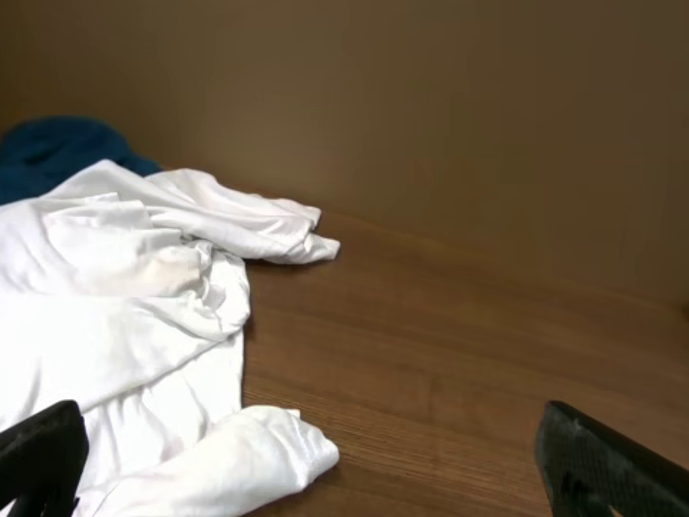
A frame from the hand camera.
What's the along-axis gap between the gripper tips and the white garment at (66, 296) in m? Number only.
0.208
Compute the lateral displacement of the white garment from the center of the fingertips. (Unit: m)
left: 0.173
